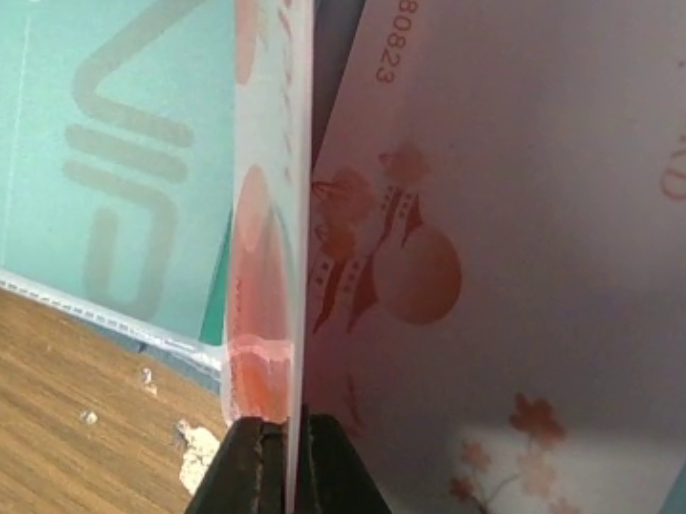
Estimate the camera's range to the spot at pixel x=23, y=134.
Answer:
4.4 in
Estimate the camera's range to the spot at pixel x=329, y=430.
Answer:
3.5 in
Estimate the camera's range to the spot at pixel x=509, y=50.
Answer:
3.3 in
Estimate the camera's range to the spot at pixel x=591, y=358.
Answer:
3.4 in
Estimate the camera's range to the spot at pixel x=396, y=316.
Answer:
3.8 in
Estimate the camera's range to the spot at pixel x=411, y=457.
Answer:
3.9 in
